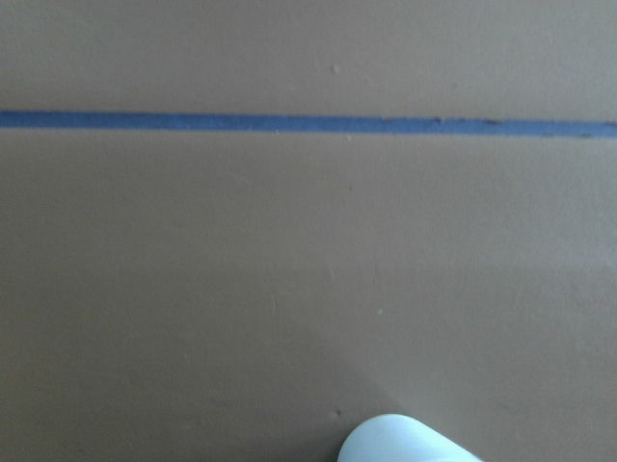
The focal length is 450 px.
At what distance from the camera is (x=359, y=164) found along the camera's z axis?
24.9cm

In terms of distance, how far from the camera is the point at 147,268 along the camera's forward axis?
23.8 cm

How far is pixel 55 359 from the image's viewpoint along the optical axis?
23.1cm

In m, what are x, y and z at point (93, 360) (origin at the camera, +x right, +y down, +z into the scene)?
(-0.111, 0.066, 0.232)

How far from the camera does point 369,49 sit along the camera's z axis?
254 millimetres

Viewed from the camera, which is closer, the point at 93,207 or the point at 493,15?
the point at 93,207

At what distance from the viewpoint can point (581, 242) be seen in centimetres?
25.5

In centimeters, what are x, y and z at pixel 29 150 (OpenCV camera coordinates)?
(-14.9, -4.4, 23.8)

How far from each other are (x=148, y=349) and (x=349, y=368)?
106 millimetres

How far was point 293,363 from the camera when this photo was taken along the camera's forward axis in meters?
0.24

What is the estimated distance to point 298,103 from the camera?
0.25 metres

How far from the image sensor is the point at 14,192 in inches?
9.30

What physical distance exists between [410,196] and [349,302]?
6.8 centimetres

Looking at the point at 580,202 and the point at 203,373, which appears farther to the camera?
the point at 580,202

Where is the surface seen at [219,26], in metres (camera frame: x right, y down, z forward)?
(-0.050, -0.115, 0.249)

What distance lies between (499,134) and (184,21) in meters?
0.19

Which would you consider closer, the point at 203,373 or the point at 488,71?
the point at 203,373

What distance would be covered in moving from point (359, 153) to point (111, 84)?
140 mm

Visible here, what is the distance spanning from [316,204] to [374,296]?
59 millimetres

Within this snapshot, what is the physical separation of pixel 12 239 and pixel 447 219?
0.23m

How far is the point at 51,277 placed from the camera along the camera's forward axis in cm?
23.4
